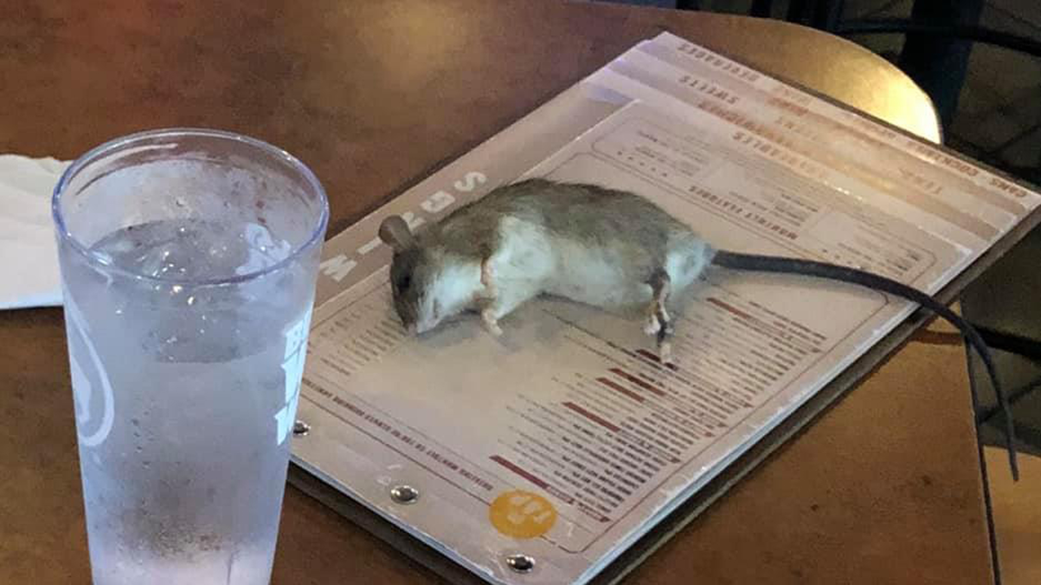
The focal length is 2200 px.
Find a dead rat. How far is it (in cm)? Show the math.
Pixel: (587, 262)
Endpoints: (379, 231), (983, 340)
Apparent size = √((983 - 379)² + (340 - 231)²) = 614 px
Actual size ≈ 24.0 cm
Distance = focal length × actual size / apparent size = 2200 × 24.0 / 614 = 86.0 cm
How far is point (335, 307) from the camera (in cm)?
84.3
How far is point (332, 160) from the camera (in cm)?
92.5
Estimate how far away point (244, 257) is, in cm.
70.6
